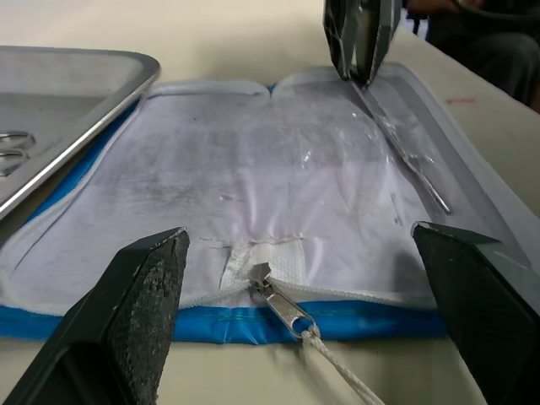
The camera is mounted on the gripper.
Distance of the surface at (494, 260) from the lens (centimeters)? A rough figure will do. I'd say 7 cm.
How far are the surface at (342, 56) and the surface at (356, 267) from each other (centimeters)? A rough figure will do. It's about 13 cm.
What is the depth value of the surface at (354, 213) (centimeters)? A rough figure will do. Its depth is about 12 cm.
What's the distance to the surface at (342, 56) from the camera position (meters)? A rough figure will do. Approximately 0.18 m.
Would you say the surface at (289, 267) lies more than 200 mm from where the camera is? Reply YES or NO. NO
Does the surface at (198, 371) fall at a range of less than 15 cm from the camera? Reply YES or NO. YES
